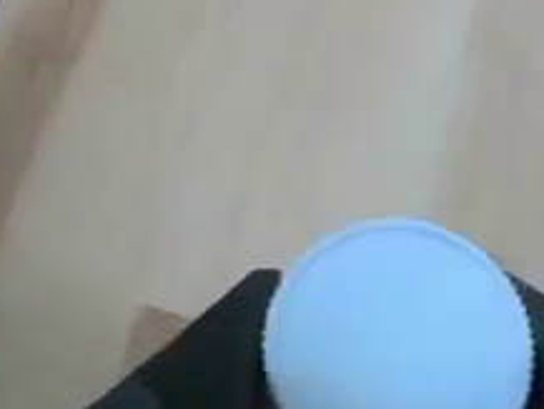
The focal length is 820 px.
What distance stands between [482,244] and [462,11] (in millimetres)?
50

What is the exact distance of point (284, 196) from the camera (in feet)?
0.500

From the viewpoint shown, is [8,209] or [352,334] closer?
[352,334]

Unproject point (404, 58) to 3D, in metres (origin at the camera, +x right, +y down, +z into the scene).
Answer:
(0.027, -0.029, 0.161)

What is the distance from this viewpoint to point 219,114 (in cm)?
16.0

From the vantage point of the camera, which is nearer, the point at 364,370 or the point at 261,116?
the point at 364,370

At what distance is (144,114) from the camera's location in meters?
0.161

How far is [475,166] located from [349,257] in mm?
76

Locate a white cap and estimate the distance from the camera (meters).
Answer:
[397, 350], 0.078 meters

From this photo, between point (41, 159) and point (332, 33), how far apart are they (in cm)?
6.3

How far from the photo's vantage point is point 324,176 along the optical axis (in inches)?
6.03

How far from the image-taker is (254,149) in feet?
0.513

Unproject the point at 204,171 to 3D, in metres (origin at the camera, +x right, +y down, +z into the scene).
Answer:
(-0.013, -0.006, 0.156)

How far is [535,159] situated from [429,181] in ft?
0.067

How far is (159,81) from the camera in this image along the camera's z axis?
0.537 feet

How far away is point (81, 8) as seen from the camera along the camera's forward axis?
172 mm

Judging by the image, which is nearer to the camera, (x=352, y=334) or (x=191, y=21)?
(x=352, y=334)

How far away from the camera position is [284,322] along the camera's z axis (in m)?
0.080
